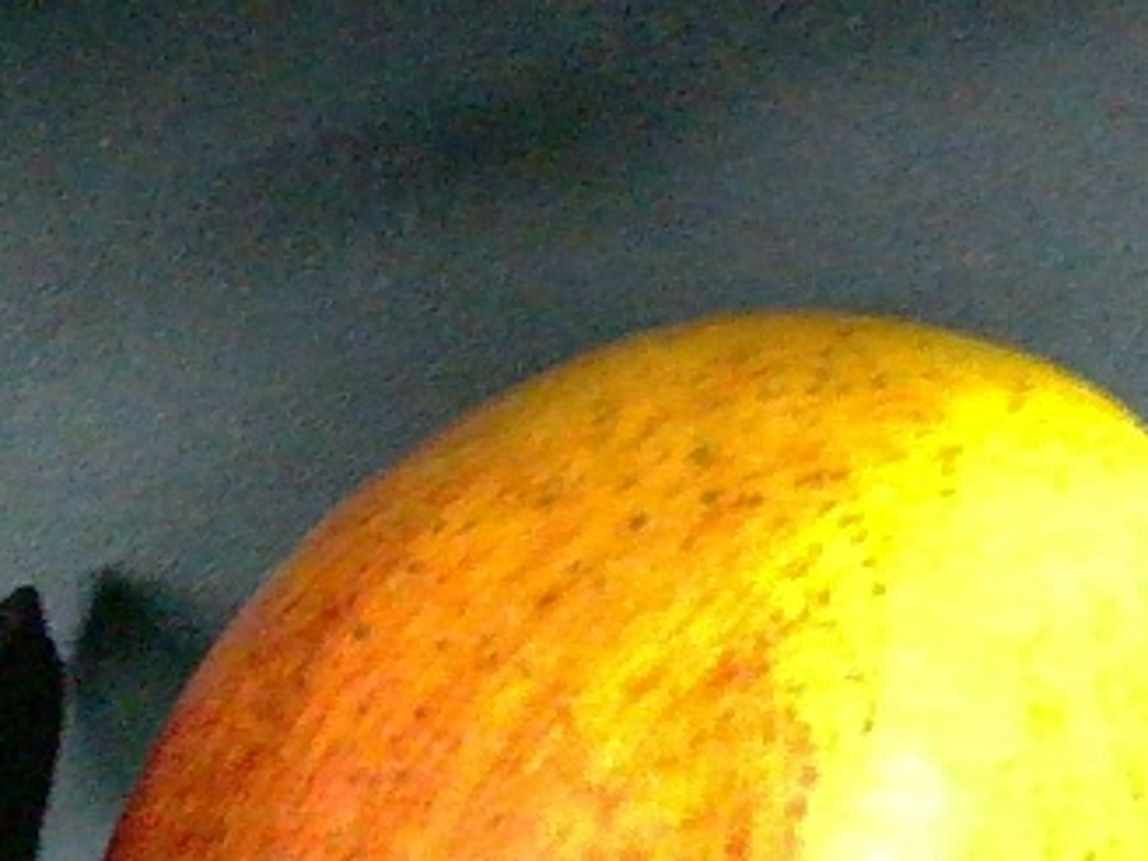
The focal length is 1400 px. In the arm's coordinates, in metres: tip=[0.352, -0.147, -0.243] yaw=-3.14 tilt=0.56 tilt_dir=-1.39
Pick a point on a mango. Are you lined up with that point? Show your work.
Mango: at (694, 754)
Spot straight below the gripper: (562, 626)
Gap right in the picture: about 0.007 m
Gap up in the picture: about 0.003 m
Picture right, in the arm's axes = (cos(yaw), sin(yaw)) = (cos(-3.14), sin(-3.14)) = (-1.000, -0.002)
Picture up, in the arm's axes = (-sin(yaw), cos(yaw)) = (0.002, -1.000)
Move = gap right * picture right + gap up * picture up = 0.007 * (-1.000, -0.002) + 0.003 * (0.002, -1.000) = (-0.007, -0.003) m
New position = tip + move = (0.352, -0.147) + (-0.007, -0.003) = (0.345, -0.150) m
Length of the move = sqrt((-0.007)^2 + (-0.003)^2) = 0.008 m
Lined up (within 0.02 m)? 0.008 < 0.02, so yes
